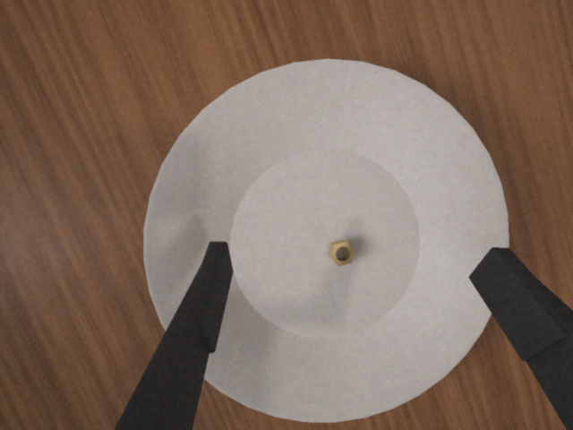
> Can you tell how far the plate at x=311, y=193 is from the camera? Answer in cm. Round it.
Depth: 18 centimeters.
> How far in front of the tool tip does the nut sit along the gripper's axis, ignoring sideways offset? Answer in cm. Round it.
I'd say 5 centimeters.
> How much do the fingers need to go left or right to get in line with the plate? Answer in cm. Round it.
Something like 1 centimeter left.
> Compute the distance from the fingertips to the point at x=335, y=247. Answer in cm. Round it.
The fingertips are 8 centimeters from the point at x=335, y=247.
